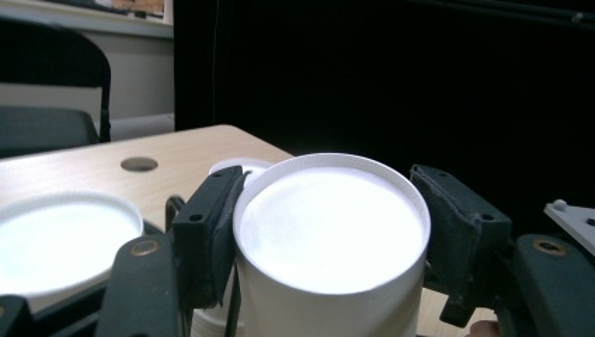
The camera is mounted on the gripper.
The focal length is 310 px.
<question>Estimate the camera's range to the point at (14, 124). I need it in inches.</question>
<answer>36.8 in</answer>
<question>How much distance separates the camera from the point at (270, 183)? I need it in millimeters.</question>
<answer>104 mm</answer>
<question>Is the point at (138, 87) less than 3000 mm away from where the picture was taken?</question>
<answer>Yes</answer>
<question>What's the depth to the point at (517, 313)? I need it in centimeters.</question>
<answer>6.4 cm</answer>
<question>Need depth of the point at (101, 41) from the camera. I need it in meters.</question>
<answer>1.326 m</answer>
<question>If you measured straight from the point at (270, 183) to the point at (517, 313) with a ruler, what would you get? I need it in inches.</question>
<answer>2.9 in</answer>
